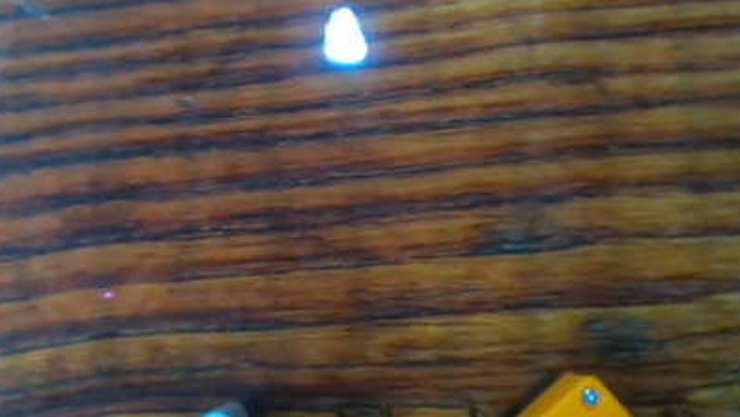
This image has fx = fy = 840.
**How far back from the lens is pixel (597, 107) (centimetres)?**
41.0

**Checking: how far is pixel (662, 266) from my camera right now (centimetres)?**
39.9

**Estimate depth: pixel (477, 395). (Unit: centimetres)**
38.8

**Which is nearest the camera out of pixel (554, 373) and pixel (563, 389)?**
pixel (563, 389)

